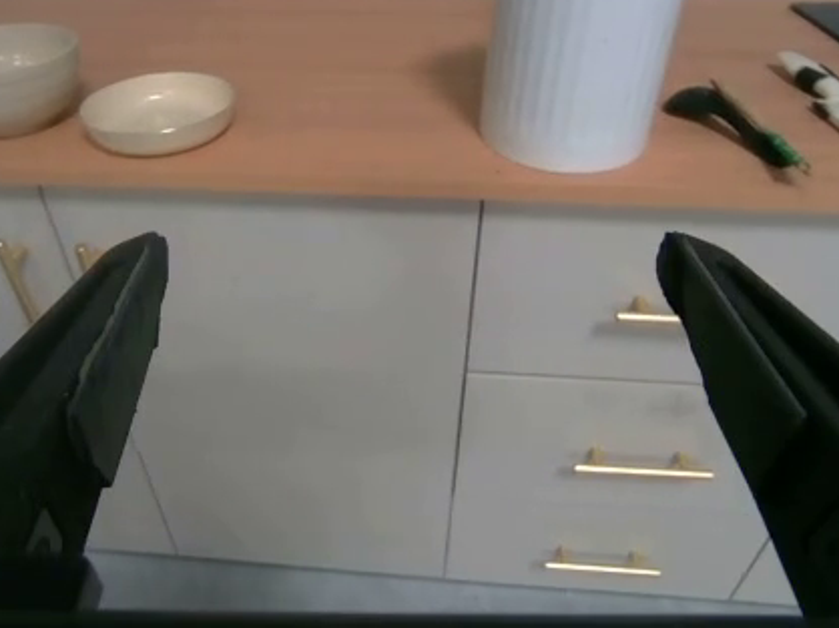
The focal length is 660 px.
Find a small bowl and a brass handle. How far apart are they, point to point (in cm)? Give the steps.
Small bowl: pixel (141, 103), depth ≈ 55.8 cm
Brass handle: pixel (13, 253), depth ≈ 55.0 cm
Gap in the image plane ≈ 16.7 cm
Depth gap = 55.8 − 55.0 = 0.8 cm
Distance = √(gap in the image plane² + depth gap²) = √(16.7² + 0.8²) = 16.7 cm
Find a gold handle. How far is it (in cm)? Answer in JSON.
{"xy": [681, 470], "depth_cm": 63.4}
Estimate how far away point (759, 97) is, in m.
0.566
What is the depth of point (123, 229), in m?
0.528
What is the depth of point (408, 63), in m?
0.644
